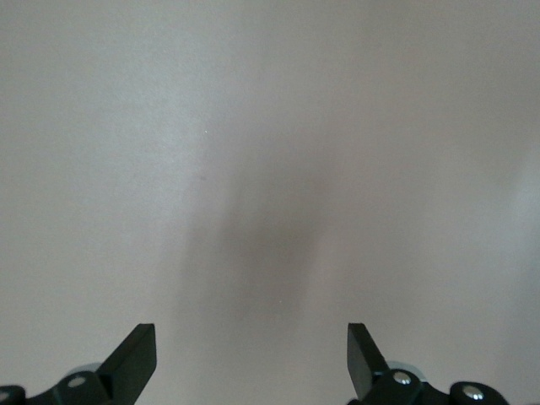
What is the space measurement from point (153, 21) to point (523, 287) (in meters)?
0.515

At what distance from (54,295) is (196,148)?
19.6 cm

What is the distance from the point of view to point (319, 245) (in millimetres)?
353

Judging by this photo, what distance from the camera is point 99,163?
1.005ft

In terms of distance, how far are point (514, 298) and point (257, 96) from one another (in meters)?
0.396

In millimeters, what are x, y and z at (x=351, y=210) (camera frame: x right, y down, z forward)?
(85, 5, 355)

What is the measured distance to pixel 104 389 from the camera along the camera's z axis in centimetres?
10.4

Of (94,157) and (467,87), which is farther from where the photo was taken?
(467,87)

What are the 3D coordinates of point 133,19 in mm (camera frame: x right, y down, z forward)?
(-128, -172, 298)

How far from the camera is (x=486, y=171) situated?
37.9 centimetres

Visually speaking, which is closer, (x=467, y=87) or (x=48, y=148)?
(x=48, y=148)

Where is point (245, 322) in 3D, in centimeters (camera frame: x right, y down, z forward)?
(-2.8, 12.4, 34.8)

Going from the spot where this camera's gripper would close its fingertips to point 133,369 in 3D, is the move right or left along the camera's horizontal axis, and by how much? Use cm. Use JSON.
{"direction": "left", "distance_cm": 4.5}

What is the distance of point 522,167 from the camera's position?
1.269ft

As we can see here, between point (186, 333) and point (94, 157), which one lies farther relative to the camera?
point (186, 333)

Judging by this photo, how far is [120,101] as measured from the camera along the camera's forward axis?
30.4 cm

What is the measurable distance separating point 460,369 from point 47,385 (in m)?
0.462

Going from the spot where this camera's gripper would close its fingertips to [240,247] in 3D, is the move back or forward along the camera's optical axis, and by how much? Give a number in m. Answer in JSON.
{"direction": "forward", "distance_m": 0.174}

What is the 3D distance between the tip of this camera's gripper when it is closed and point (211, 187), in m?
0.188

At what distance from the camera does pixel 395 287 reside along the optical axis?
0.374m

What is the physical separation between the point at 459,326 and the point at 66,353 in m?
0.437

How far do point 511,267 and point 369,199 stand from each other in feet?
0.692

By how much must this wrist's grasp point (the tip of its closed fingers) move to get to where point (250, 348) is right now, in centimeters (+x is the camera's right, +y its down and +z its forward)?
(-1.4, 9.1, 18.7)

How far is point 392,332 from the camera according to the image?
1.247 ft

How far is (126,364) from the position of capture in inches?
4.78
